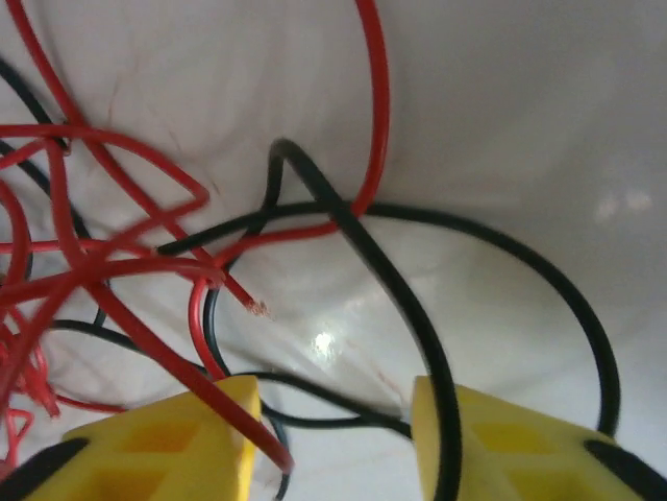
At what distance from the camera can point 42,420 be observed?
0.216 m

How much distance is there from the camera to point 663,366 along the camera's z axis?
9.1 cm

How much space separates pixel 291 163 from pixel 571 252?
64 mm

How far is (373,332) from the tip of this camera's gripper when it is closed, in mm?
24

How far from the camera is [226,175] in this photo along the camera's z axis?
105mm

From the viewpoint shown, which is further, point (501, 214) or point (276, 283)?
point (276, 283)

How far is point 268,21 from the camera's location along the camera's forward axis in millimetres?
83

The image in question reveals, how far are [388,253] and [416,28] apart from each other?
48 millimetres

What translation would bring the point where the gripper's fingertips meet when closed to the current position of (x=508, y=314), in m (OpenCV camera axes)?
(0.041, -0.018, 0.003)

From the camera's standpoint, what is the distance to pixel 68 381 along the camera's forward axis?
0.186 meters

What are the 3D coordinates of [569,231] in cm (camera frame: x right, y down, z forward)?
(4.9, -0.4, 8.4)

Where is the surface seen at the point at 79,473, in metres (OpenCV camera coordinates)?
(-0.035, 0.031, 0.056)

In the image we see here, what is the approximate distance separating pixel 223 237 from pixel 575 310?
89mm

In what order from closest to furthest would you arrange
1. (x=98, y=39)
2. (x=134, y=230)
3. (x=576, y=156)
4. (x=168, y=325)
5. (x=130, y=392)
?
1. (x=576, y=156)
2. (x=98, y=39)
3. (x=134, y=230)
4. (x=168, y=325)
5. (x=130, y=392)

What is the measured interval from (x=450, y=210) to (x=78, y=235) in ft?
0.384

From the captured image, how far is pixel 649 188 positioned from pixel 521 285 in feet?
0.100

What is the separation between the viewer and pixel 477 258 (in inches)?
3.66

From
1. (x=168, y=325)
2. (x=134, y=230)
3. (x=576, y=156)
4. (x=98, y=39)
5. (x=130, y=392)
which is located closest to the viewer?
(x=576, y=156)

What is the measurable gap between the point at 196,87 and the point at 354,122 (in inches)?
1.54

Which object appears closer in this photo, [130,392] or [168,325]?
[168,325]

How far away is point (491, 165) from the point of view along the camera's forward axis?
8.3cm

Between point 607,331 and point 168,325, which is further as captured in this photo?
point 168,325

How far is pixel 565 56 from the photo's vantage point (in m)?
0.070

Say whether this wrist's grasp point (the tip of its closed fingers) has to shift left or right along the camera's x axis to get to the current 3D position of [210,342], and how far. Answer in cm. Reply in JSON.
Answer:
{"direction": "left", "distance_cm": 4.1}

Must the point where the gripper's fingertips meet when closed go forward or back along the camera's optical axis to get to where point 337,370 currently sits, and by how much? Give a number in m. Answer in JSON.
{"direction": "forward", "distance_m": 0.031}

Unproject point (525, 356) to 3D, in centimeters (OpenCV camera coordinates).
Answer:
(4.8, 2.6, 10.1)

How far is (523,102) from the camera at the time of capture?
0.076 m
